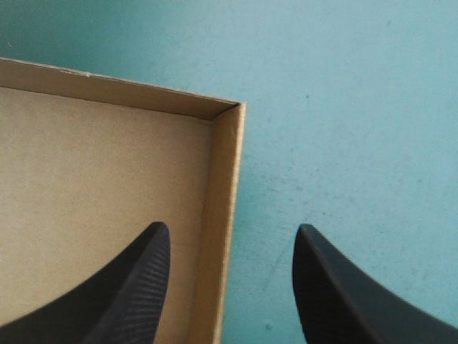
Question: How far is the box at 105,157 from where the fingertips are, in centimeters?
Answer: That's about 16 centimeters.

